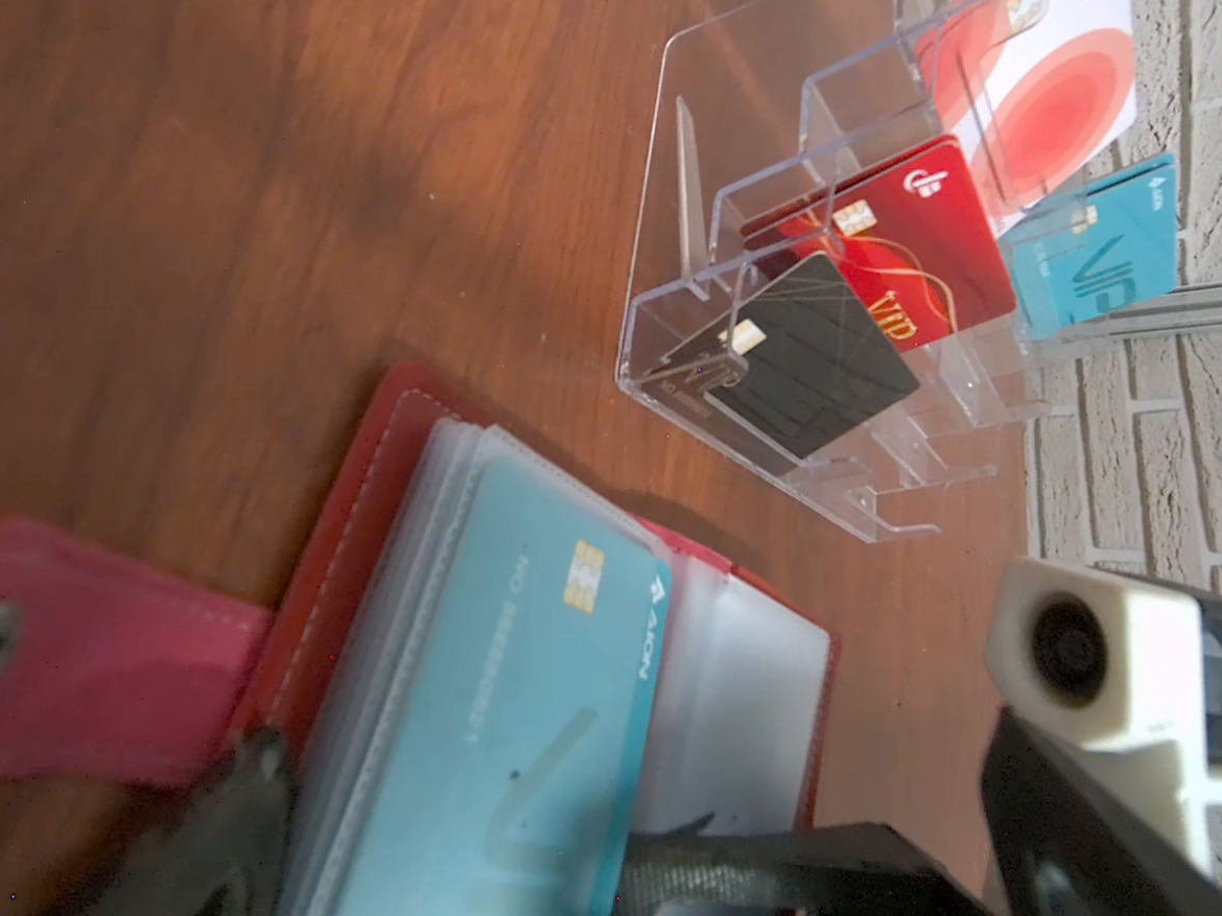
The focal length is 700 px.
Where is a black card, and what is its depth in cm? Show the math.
Location: (828, 374)
Edges: (732, 414), (870, 316)
Span in pixels = sqrt((870 - 732)^2 + (414 - 316)^2) = 169 px
Real span ≈ 4.4 cm
Depth = focal length * real span / span in pixels = 700 * 4.4 / 169 = 18.2 cm
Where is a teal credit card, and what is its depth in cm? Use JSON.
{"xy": [1093, 269], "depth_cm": 27.1}
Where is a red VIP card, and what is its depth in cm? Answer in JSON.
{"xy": [912, 243], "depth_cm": 18.7}
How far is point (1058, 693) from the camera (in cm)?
14.7
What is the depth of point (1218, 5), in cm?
47.7
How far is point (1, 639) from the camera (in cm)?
7.7
